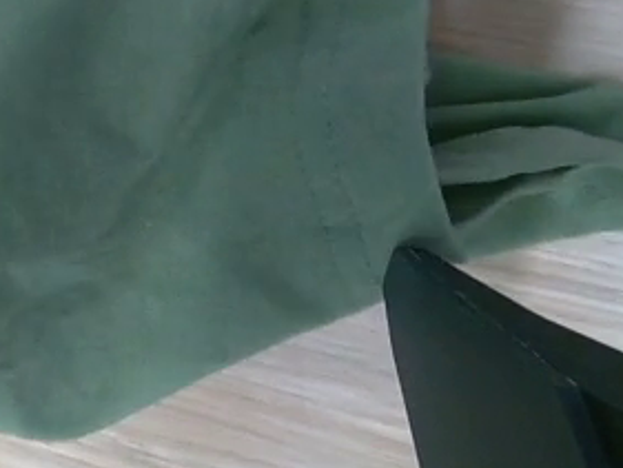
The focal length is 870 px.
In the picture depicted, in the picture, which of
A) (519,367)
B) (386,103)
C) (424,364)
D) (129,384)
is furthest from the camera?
(129,384)

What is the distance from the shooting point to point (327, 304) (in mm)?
168

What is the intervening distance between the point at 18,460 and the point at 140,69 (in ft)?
0.45

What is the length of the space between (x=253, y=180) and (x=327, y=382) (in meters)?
0.07

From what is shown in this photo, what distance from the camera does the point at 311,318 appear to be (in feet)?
0.56

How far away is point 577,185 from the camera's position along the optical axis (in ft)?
0.56

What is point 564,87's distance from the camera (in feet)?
0.57

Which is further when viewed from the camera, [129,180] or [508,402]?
[129,180]

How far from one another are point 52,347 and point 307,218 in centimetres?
5.7

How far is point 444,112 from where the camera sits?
0.570ft

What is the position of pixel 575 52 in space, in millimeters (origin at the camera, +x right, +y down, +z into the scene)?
(50, -35, 173)

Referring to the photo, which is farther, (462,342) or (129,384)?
(129,384)

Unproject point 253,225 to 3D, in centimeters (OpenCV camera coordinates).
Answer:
(-1.1, -0.2, 16.3)

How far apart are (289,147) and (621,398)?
84mm

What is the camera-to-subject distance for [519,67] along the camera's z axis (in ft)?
0.58

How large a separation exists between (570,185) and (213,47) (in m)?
0.07

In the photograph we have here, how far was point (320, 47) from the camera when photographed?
0.15 meters

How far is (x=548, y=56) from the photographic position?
0.17m

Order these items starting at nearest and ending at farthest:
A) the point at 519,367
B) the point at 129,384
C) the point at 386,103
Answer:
the point at 519,367, the point at 386,103, the point at 129,384

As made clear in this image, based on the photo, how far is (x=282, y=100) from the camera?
0.517 ft

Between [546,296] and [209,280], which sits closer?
[209,280]

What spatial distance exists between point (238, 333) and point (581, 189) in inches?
2.74

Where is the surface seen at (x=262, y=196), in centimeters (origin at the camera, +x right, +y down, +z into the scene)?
(-0.9, -0.7, 16.2)
